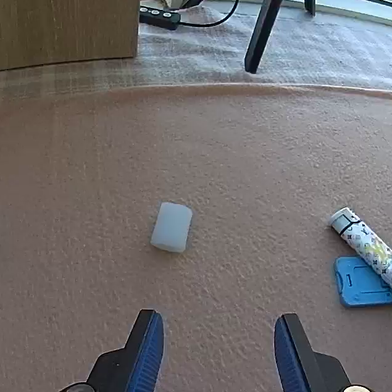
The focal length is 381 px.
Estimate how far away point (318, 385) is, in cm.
8.1
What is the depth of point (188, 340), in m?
0.21
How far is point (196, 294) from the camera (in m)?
0.23
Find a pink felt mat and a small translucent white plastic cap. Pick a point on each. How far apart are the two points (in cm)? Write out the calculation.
Pink felt mat: pixel (217, 159), depth ~ 28.6 cm
Small translucent white plastic cap: pixel (172, 228), depth ~ 23.6 cm
Difference across the image ~ 5.9 cm
Depth difference = 28.6 - 23.6 = 5.0 cm
Distance = sqrt(difference across the image**2 + depth difference**2) = sqrt(5.9**2 + 5.0**2) = 7.7 cm
